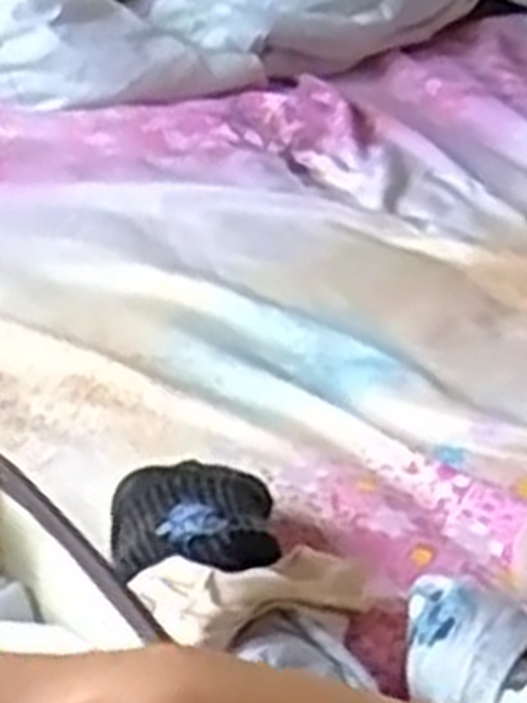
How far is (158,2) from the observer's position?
1.20 meters

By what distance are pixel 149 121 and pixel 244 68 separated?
0.11 meters

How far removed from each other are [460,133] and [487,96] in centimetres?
8.2

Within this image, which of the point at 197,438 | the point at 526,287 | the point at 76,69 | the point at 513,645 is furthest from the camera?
the point at 76,69

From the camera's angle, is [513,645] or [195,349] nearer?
[513,645]

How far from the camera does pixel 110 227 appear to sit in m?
0.89

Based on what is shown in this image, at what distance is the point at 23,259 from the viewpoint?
84.4 cm

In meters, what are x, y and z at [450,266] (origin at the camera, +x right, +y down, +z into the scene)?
(0.118, -0.054, 0.851)

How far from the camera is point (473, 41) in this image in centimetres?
127.2

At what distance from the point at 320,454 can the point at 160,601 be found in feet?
0.63

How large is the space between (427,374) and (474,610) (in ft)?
0.79

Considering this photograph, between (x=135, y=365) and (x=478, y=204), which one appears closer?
(x=135, y=365)

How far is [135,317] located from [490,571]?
0.921 ft

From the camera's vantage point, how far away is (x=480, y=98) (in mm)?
1123

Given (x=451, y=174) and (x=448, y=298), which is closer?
(x=448, y=298)

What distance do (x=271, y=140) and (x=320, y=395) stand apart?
0.39 m

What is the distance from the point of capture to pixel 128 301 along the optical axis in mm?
793

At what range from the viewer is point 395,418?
0.68m

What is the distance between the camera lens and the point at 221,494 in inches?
21.19

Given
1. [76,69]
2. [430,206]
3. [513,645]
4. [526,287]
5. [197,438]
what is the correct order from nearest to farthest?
1. [513,645]
2. [197,438]
3. [526,287]
4. [430,206]
5. [76,69]

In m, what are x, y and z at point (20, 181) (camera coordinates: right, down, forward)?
(-0.171, -0.120, 0.960)

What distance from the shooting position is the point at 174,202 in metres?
0.91

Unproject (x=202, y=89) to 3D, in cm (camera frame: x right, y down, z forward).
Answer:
(-4.9, -21.1, 109.1)
